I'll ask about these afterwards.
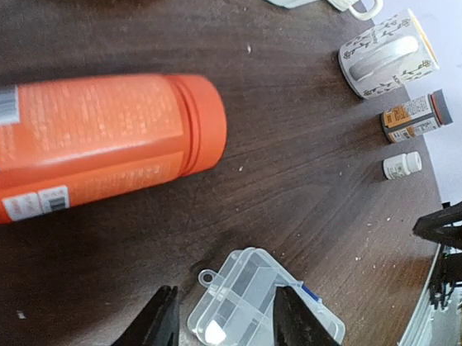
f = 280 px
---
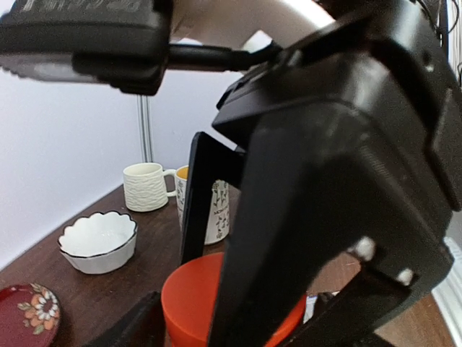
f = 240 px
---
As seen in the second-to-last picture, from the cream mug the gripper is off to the left.
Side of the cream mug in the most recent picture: left.
